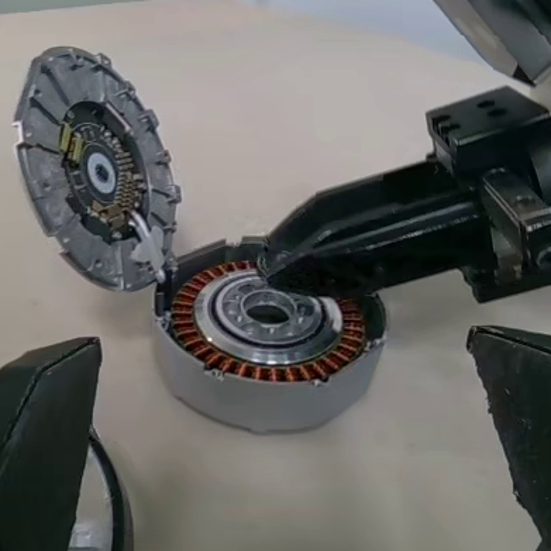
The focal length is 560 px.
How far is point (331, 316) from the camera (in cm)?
20.4
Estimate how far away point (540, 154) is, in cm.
15.9
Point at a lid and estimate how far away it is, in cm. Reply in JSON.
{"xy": [92, 155], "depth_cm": 19.5}
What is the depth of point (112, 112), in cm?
20.7
